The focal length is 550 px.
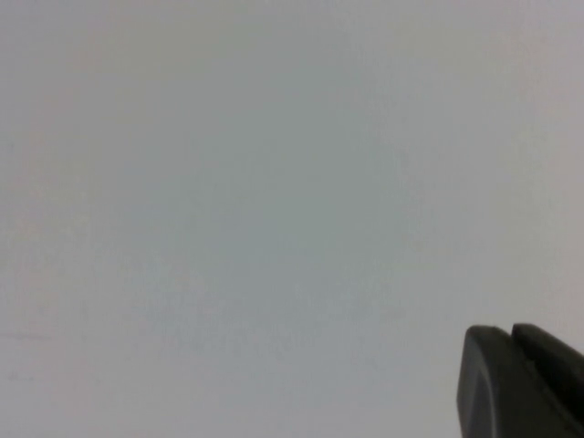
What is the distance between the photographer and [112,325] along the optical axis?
32.1 centimetres

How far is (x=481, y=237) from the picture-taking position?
32.4cm

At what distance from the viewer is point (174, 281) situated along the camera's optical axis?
321 mm

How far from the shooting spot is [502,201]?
323 mm

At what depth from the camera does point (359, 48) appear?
1.044 feet

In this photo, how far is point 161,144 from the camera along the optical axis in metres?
0.318

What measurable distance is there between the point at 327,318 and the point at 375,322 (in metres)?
0.028

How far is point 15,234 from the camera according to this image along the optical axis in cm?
31.8

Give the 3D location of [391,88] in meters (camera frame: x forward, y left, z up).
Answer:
(0.319, -0.056, 0.078)

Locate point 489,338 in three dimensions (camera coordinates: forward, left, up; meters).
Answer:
(0.105, -0.037, -0.022)

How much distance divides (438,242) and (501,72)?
0.104 meters

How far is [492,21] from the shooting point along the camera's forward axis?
1.047 feet

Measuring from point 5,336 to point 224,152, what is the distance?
0.164 meters

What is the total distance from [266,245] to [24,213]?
139 millimetres

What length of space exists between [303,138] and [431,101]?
0.076 metres

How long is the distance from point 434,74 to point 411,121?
0.030 m

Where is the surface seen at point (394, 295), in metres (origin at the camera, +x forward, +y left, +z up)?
(0.324, -0.059, -0.041)

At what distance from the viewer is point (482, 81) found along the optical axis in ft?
1.051
